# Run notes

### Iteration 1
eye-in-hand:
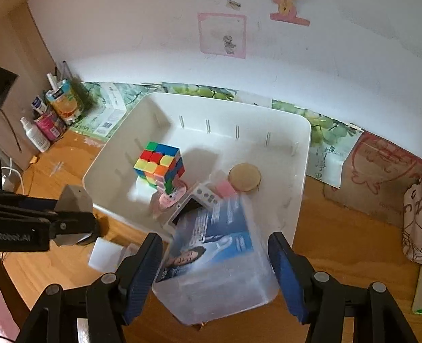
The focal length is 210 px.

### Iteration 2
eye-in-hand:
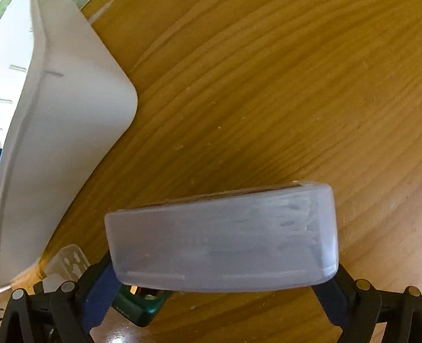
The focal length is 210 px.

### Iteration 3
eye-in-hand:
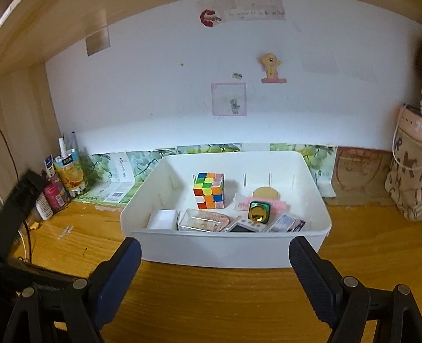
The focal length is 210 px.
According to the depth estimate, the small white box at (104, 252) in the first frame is 0.277m from the camera.
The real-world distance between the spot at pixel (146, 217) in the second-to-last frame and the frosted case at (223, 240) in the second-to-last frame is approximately 0.029m.
